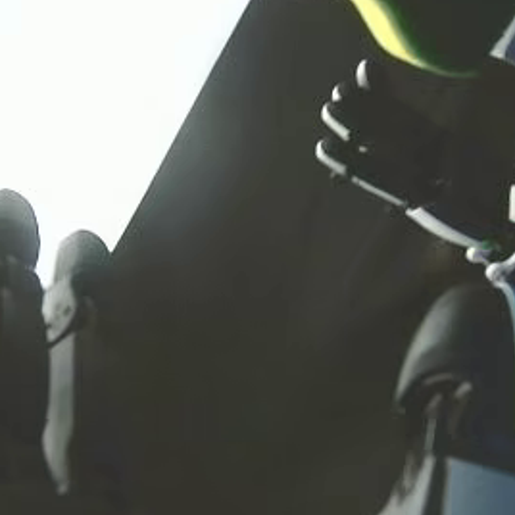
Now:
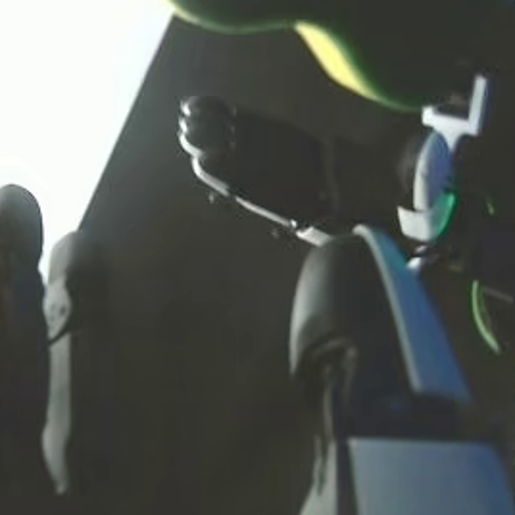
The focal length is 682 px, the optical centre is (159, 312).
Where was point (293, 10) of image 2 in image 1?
out of view
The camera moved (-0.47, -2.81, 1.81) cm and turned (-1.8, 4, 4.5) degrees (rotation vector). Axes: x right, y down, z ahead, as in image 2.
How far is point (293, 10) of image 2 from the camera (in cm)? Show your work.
In image 1: out of view, so can't triangulate
Estimated depth ≈ 16.6 cm
